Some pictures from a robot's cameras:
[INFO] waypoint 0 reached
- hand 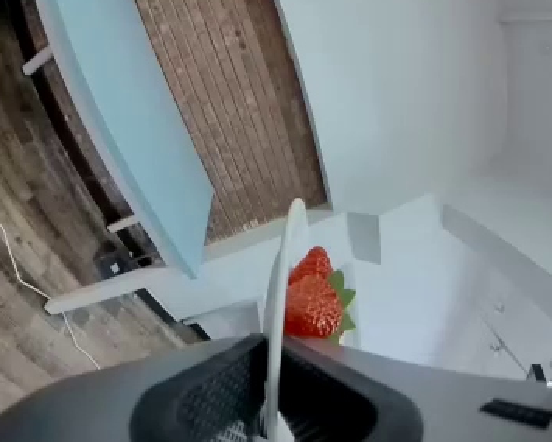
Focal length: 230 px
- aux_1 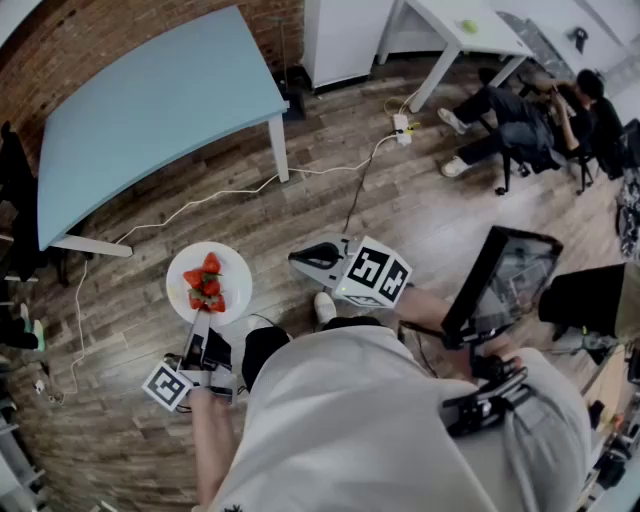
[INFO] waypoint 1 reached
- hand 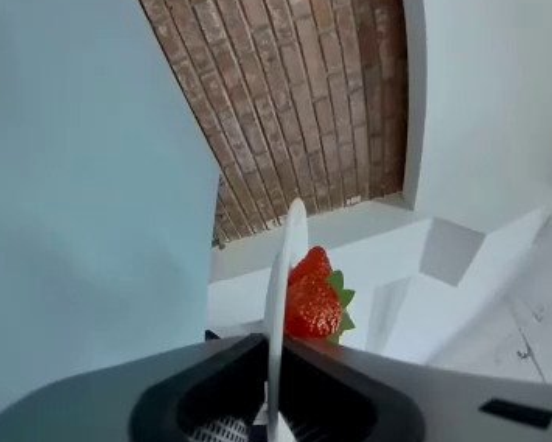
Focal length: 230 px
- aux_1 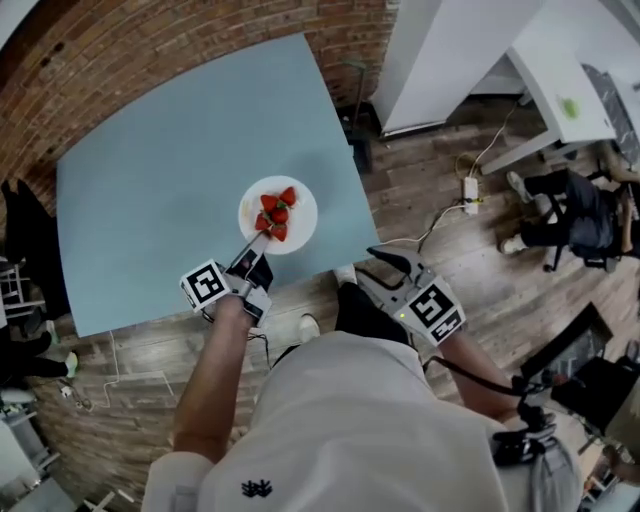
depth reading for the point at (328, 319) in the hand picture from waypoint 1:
0.10 m.
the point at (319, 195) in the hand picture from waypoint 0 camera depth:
1.37 m.
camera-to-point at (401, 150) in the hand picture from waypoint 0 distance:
1.24 m.
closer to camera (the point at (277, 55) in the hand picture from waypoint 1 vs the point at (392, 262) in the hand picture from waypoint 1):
The point at (277, 55) in the hand picture from waypoint 1.
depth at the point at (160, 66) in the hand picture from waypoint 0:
0.87 m.
